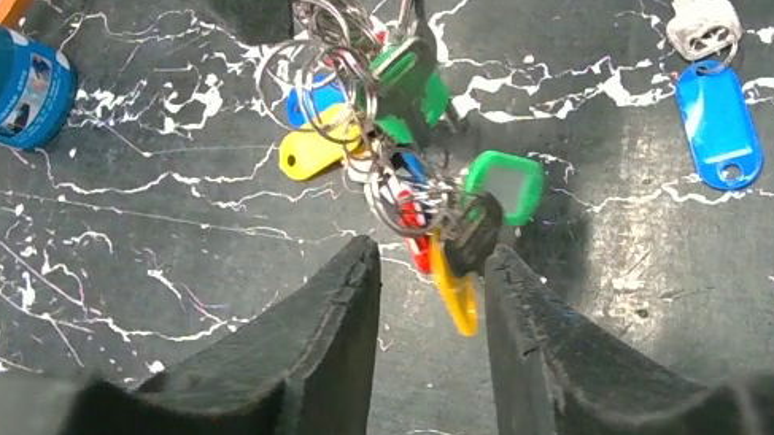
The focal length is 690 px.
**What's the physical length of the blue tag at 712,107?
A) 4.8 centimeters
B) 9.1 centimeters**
A

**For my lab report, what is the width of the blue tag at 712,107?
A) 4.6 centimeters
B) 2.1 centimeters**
B

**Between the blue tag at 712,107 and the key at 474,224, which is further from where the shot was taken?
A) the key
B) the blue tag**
B

